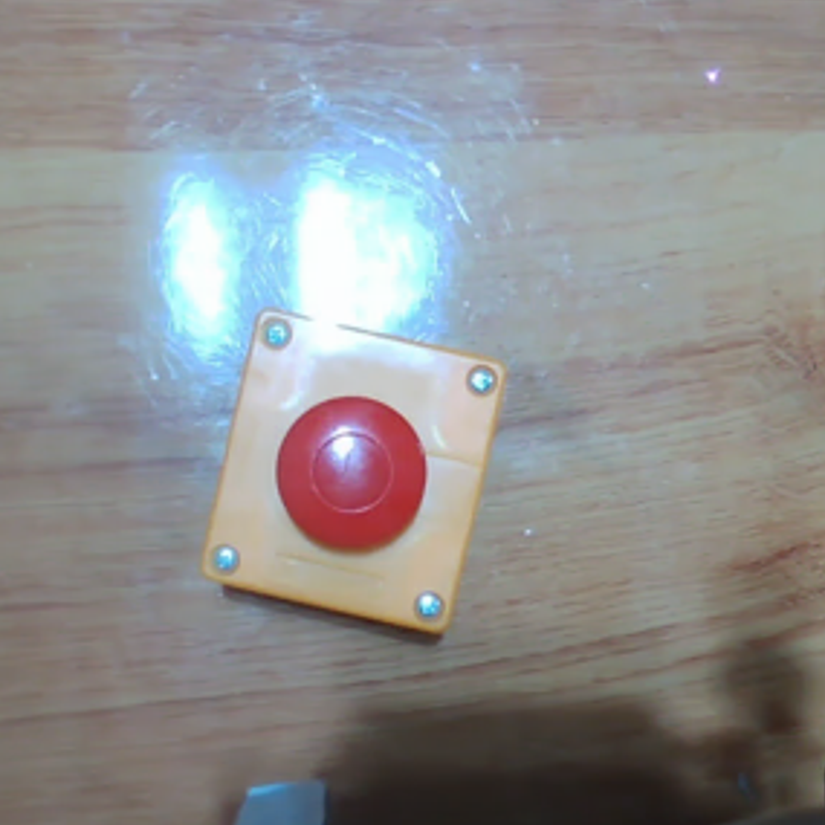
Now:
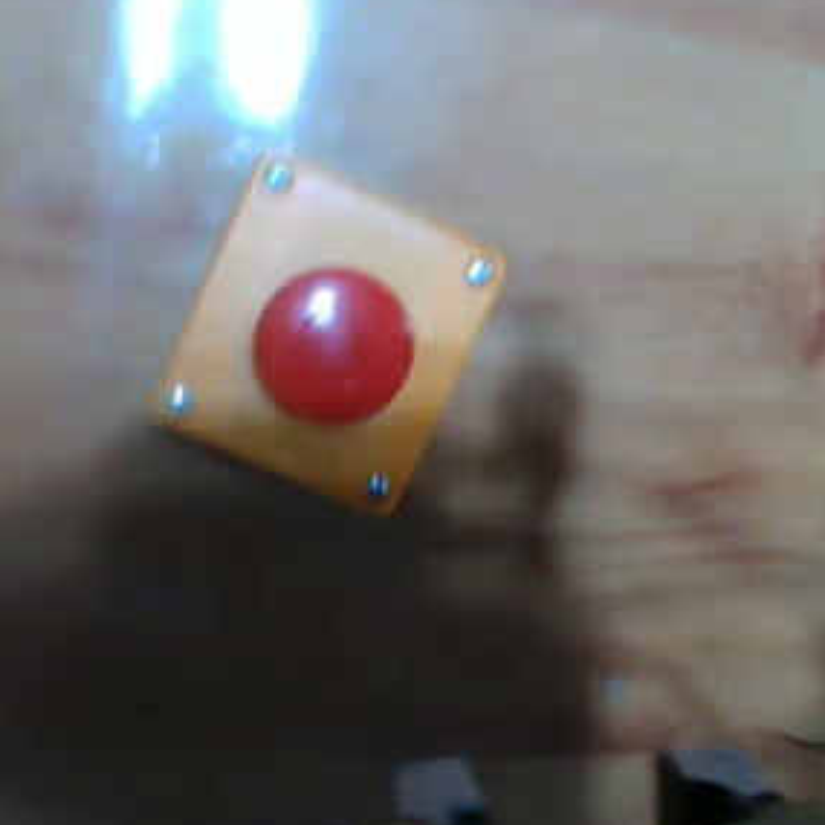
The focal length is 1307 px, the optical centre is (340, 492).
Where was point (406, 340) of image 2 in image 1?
[419, 453]
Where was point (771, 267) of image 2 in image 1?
[790, 329]
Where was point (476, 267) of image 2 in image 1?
[478, 376]
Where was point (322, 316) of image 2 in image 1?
[336, 449]
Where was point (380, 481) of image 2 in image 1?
[430, 599]
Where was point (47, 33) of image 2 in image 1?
[71, 264]
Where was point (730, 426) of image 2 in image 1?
[791, 490]
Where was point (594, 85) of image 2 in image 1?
[574, 199]
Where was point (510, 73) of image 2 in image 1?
[492, 206]
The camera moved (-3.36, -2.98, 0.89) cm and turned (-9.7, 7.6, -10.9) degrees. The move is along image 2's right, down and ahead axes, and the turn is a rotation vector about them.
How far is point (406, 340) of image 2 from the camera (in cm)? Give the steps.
In image 1: (419, 453)
Lens distortion: small
Without the rotation = (419, 453) rotated by (9.7, -7.6, 10.9) degrees = (273, 229)
Disparity in x = 273 - 406 = -133 px
Pixels from centre = 273 - 340 = -67 px
Depth = (focal length · move right - pixels from centre · move ahead) / disparity = (1307 · (-3.36) - (-67) · 0.89) / (-133) = (-4391.52 - (-59.63)) / (-133) = -4331.89 / (-133) = 32.6 cm
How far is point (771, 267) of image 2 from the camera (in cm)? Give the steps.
In image 1: (790, 329)
Lens distortion: small
Without the rotation = (790, 329) rotated by (9.7, -7.6, 10.9) degrees = (658, 182)
Disparity in x = 658 - 771 = -113 px
Pixels from centre = 658 - 340 = 318 px
Depth = (focal length · move right - pixels from centre · move ahead) / disparity = (1307 · (-3.36) - 318 · 0.89) / (-113) = (-4391.52 - 283.02) / (-113) = -4674.54 / (-113) = 41.4 cm
